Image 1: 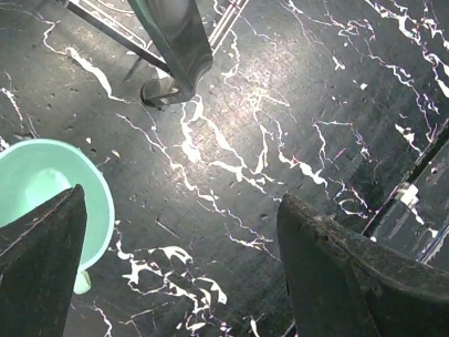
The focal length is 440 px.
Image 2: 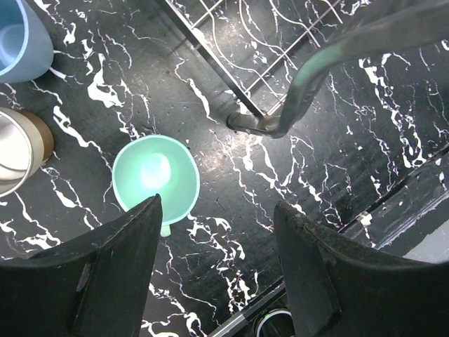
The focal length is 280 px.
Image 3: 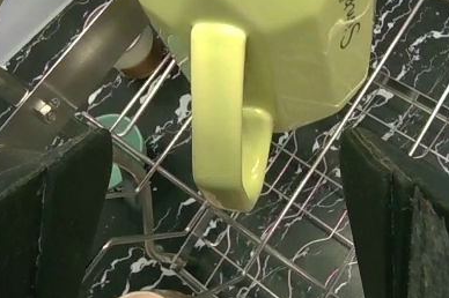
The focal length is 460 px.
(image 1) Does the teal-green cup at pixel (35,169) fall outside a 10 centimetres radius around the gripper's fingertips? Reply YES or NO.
YES
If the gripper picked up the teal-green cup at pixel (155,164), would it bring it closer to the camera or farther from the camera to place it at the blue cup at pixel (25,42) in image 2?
closer
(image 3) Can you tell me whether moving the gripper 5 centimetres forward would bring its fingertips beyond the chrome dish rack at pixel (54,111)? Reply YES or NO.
YES
